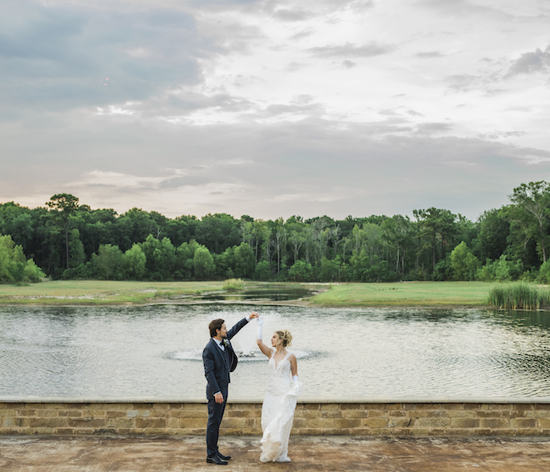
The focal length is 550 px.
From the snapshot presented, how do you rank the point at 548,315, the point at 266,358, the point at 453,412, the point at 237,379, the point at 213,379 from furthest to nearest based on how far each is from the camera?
the point at 548,315, the point at 266,358, the point at 237,379, the point at 453,412, the point at 213,379

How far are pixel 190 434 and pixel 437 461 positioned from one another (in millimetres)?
3798

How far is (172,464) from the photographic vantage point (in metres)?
7.33

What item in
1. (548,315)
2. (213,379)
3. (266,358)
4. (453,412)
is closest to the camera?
(213,379)

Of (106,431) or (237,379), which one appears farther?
(237,379)

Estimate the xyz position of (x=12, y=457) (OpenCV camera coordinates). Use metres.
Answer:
(-3.60, 3.03, 7.52)

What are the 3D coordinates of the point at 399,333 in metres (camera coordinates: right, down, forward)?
(8.35, 6.51, 36.78)

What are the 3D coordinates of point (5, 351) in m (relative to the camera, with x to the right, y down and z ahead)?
(-13.94, 5.97, 28.38)

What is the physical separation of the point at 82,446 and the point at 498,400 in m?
6.52

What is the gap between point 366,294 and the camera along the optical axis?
6994 cm

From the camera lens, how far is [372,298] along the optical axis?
2509 inches

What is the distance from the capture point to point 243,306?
57062mm

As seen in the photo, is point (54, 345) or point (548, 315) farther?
point (548, 315)

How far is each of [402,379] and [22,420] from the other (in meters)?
16.4

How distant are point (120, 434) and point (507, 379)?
59.9 feet

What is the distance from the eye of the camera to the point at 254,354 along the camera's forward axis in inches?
1088

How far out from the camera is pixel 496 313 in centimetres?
5006

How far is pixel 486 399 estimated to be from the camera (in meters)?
8.89

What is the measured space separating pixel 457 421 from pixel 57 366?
20289mm

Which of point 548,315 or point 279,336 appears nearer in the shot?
point 279,336

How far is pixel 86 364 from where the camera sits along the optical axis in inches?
984

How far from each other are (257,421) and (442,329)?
32.2 meters

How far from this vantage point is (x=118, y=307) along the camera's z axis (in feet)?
186
